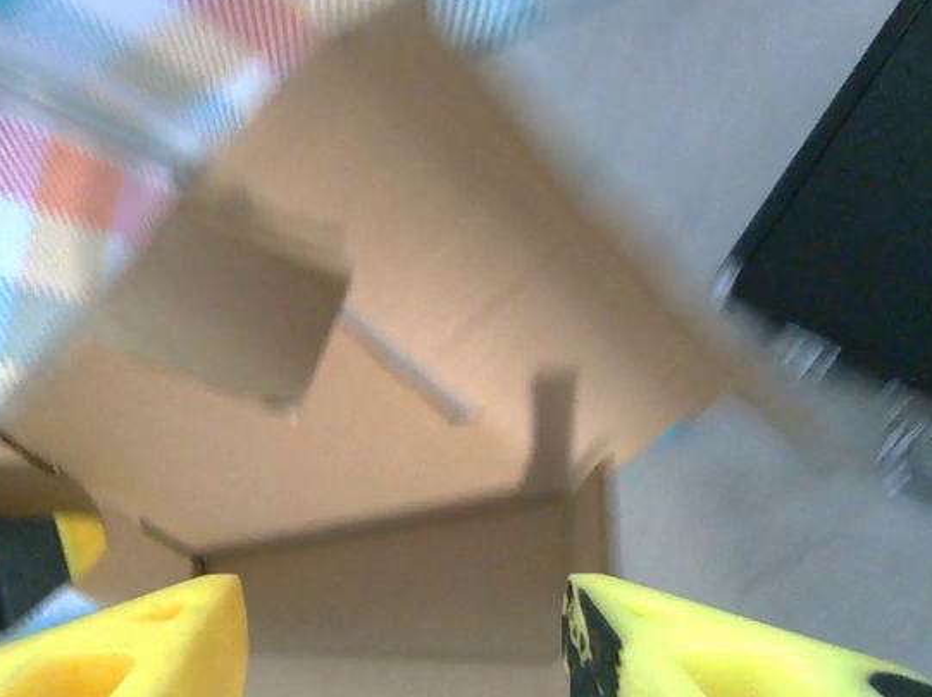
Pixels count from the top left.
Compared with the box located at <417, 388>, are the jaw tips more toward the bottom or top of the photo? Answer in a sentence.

The jaw tips are nearer the bottom of the photo than the box located at <417, 388>.

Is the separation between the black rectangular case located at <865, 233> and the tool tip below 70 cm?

Yes.

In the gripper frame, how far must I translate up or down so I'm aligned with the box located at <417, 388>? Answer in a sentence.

Shift 2.8 cm down.

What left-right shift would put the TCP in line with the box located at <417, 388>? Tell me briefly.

Around 0.6 cm to the right.

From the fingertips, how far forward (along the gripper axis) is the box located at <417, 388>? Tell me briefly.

11.3 cm.

